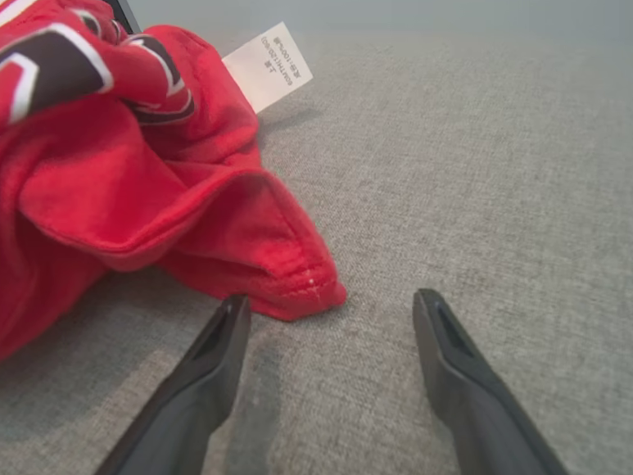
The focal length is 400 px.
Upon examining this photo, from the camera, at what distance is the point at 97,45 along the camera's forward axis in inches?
3.89

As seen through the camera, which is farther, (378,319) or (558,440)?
(378,319)

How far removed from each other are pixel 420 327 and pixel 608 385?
0.04 meters

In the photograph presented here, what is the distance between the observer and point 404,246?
13.0cm

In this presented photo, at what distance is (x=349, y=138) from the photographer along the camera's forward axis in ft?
0.60

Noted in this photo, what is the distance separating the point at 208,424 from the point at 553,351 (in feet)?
0.27

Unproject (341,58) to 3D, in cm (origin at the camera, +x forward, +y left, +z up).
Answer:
(25.1, -1.5, 10.7)

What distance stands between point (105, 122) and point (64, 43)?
18mm

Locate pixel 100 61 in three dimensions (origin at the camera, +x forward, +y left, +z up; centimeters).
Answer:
(9.7, 5.0, 4.0)

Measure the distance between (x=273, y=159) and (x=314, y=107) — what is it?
4.5 centimetres

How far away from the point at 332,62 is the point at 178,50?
0.12m

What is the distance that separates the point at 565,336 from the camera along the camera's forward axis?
0.325 ft

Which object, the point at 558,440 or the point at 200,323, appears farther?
the point at 200,323

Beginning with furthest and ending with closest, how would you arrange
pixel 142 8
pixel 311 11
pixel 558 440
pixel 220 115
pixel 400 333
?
1. pixel 142 8
2. pixel 311 11
3. pixel 220 115
4. pixel 400 333
5. pixel 558 440

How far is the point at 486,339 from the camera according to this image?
0.10m

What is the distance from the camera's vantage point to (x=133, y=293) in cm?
13.9

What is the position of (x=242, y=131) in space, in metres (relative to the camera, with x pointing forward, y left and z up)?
(0.168, 0.030, 0.043)

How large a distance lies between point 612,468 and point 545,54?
20.4cm

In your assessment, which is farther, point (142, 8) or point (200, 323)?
point (142, 8)

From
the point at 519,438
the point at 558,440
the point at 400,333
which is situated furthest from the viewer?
the point at 400,333

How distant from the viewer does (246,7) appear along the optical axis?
26.14 inches

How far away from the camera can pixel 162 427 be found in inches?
2.65

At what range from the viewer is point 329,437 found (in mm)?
94
